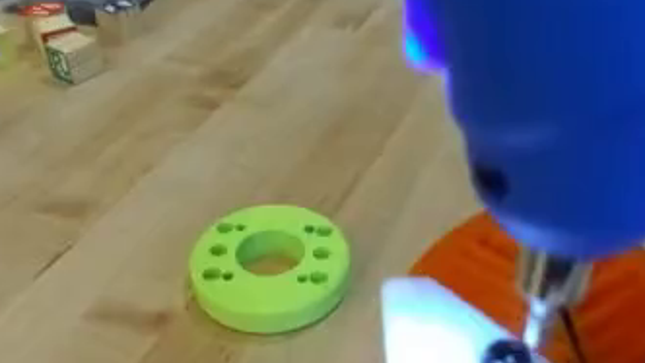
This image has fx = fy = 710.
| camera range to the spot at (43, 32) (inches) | 24 |
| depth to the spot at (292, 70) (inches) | 24 |
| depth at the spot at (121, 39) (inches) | 25 |
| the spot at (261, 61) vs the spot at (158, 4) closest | spot at (261, 61) |
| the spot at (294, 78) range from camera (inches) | 23 |
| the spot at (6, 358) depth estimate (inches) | 14 |
